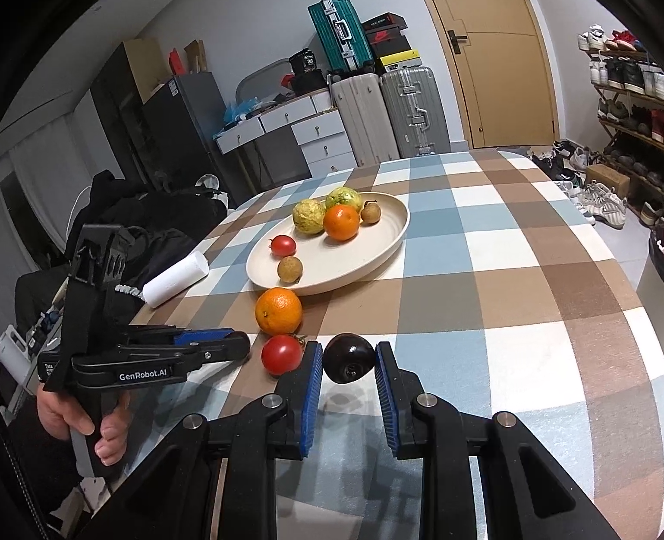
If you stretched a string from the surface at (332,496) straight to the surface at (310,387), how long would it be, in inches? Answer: Estimated: 3.6in.
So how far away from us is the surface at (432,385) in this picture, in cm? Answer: 14.5cm or so.
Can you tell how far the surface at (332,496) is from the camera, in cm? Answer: Maybe 10.7cm.
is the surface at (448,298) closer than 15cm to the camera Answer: no
